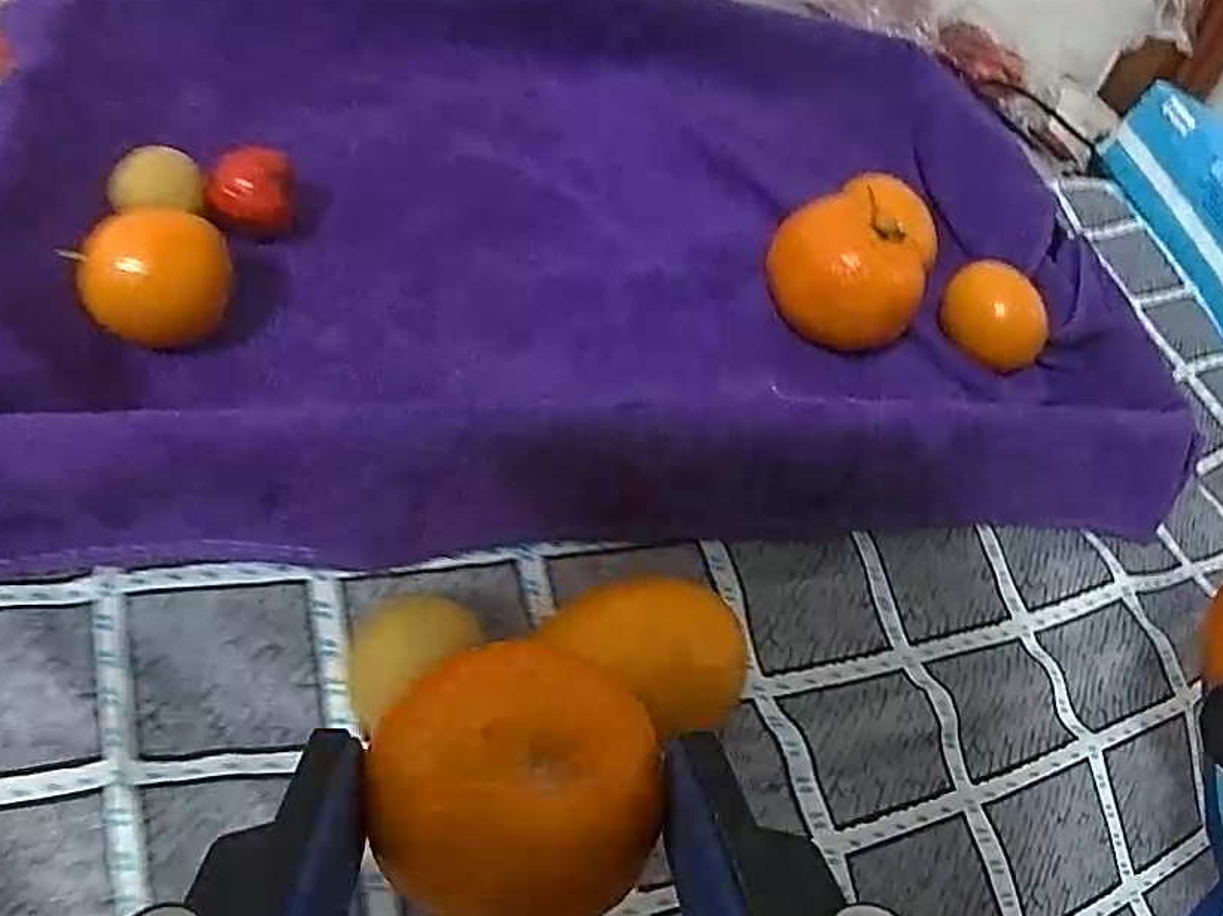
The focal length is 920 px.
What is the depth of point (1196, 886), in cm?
17.3
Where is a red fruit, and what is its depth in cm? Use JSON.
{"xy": [249, 191], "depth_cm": 20.6}
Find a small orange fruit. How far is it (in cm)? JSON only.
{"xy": [514, 796], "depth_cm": 10.6}
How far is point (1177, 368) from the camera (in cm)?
29.3
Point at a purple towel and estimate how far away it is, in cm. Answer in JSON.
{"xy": [514, 332], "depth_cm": 22.0}
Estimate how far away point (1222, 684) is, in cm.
14.4
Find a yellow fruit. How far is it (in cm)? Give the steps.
Location: (407, 635)
Edges: (350, 688), (456, 603)
Size in pixels = sqrt((456 - 350)**2 + (688 - 603)**2) = 136 px
Actual size ~ 2.3 cm
Depth = focal length * actual size / size in pixels = 920 * 2.3 / 136 = 15.6 cm
